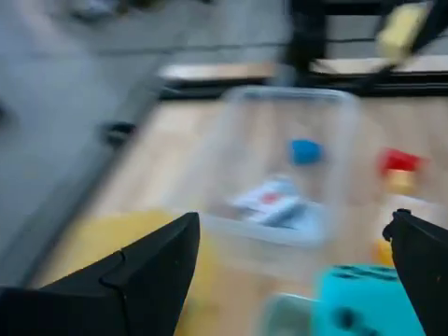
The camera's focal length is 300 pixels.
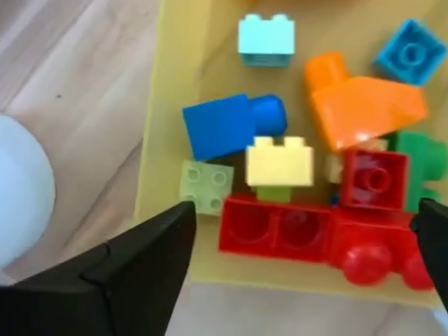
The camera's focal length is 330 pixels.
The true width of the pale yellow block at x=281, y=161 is 20 mm.
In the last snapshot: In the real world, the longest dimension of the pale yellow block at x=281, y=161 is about 34 mm.
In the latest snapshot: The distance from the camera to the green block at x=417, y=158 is 198 mm.
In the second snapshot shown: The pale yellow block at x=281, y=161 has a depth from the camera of 166 mm.
